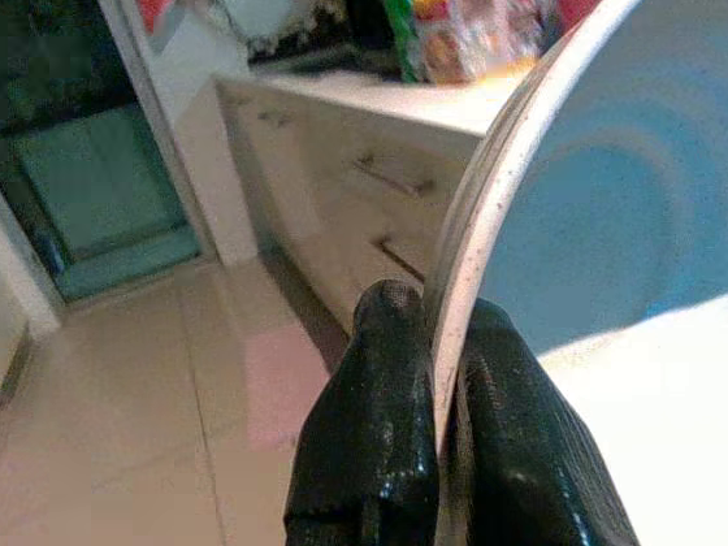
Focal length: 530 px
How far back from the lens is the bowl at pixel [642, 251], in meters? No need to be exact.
Roughly 0.14 meters from the viewpoint.
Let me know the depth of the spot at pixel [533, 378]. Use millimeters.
Estimated at 68 millimeters.
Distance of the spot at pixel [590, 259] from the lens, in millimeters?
Maybe 138 millimeters.
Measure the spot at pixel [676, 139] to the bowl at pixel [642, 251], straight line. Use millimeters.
Around 31 millimeters, point to point.
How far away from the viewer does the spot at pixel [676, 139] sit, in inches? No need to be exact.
It's roughly 5 inches from the lens.
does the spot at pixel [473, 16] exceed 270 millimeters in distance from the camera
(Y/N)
Y
